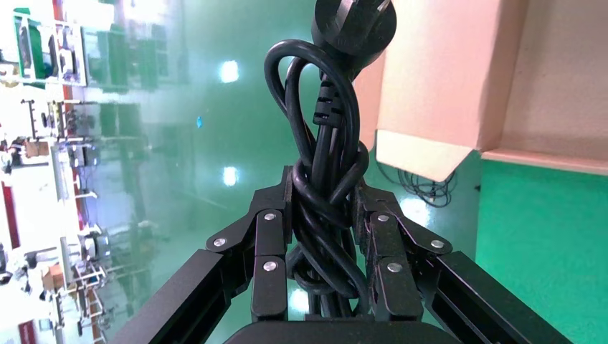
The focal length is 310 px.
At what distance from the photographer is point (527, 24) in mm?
306

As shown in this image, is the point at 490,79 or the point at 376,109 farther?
the point at 376,109

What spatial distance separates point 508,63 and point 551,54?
0.037 metres

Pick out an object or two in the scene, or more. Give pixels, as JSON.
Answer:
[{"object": "power cord", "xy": [323, 179]}]

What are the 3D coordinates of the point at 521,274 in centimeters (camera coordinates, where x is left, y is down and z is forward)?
(-23.1, 10.5, 32.9)

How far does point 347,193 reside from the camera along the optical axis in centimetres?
14.5

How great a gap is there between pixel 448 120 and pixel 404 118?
0.202 feet

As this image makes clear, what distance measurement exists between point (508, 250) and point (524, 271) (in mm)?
25

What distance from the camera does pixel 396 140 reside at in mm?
392

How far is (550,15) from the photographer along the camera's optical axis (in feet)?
0.969

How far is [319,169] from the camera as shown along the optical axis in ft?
0.476

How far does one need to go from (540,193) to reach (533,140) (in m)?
0.054

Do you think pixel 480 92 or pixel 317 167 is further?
pixel 480 92

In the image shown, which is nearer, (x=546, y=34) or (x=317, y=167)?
(x=317, y=167)

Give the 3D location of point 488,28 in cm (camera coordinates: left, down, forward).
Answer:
(-17.0, -13.7, 28.7)

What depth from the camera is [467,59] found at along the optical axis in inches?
12.09

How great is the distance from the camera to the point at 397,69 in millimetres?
390

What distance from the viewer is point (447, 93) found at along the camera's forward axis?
1.080ft
